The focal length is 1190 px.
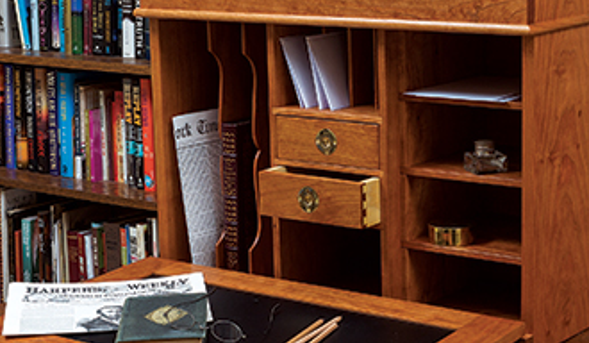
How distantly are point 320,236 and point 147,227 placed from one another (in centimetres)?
72

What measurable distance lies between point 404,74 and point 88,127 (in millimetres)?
1139

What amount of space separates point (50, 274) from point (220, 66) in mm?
1038

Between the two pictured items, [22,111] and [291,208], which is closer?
[291,208]

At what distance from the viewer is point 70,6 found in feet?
8.97

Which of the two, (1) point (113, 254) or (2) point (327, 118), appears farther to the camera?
(1) point (113, 254)

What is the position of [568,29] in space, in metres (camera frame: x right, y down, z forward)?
(0.39, -0.20, 1.69)

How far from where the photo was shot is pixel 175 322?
1667 millimetres

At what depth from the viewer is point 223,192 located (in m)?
2.09

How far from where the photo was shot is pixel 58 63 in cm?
264

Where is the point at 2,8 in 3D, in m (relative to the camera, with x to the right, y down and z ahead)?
(-0.70, -0.39, 2.87)

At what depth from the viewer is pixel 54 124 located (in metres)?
2.81

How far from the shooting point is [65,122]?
2.79 metres

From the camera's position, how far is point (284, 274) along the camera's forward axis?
6.58ft

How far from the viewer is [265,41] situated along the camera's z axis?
2.01m

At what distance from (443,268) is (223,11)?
555 mm

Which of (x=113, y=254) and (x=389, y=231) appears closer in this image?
(x=389, y=231)

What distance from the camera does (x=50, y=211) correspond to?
2885 millimetres

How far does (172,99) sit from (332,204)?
0.40 m

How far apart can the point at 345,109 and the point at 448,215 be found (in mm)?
249

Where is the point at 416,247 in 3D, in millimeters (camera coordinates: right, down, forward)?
(190, 118, 1841)
